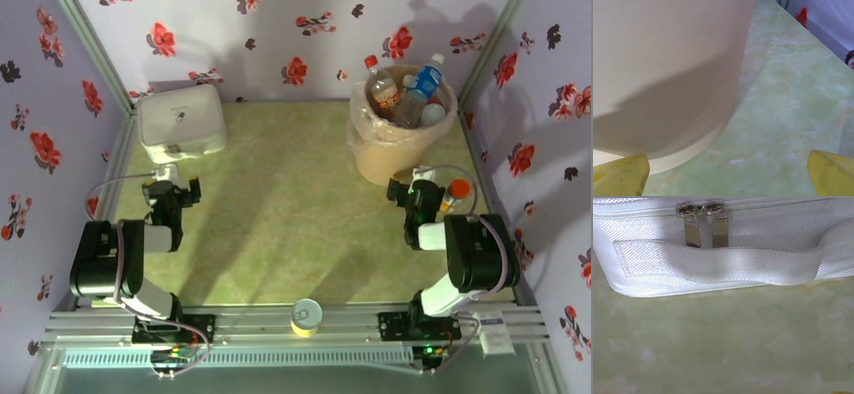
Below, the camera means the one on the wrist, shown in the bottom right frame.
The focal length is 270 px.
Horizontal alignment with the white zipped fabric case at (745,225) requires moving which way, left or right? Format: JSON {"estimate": "right"}
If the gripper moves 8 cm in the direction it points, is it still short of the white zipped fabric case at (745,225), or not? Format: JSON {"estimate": true}
